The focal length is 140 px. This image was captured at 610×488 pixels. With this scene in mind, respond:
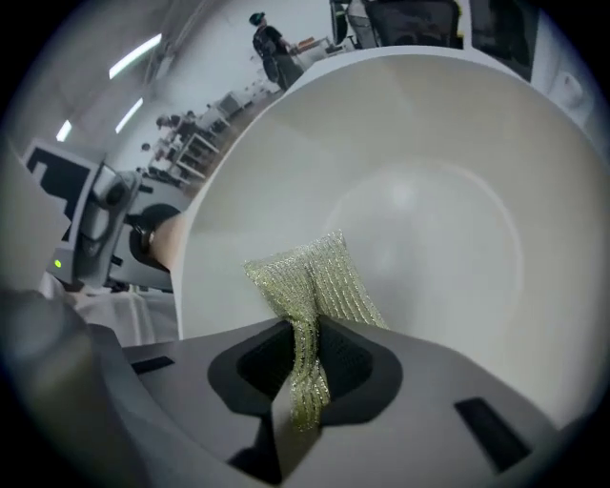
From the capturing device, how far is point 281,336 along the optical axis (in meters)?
0.085

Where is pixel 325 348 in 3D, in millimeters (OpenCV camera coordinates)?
(11, 77, 94)

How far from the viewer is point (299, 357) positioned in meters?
0.095

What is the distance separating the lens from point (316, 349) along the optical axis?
0.097 meters

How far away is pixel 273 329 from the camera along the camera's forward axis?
3.39 inches

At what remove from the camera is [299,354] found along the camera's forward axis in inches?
3.73

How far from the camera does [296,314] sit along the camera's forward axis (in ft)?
0.322

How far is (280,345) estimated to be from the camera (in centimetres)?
8.4

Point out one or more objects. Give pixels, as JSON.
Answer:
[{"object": "scrubber", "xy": [315, 277]}]

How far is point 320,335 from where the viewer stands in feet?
0.320
